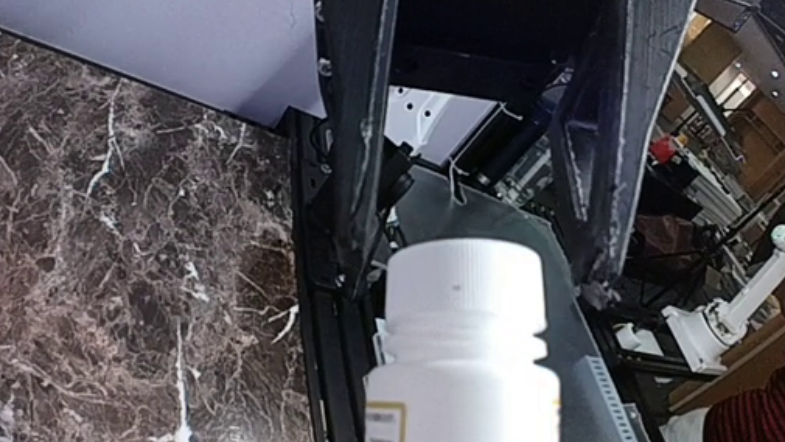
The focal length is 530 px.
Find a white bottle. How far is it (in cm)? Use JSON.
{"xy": [464, 408], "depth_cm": 7.4}
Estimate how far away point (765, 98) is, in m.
4.63
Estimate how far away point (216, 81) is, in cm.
66.3
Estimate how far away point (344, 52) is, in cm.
10.4
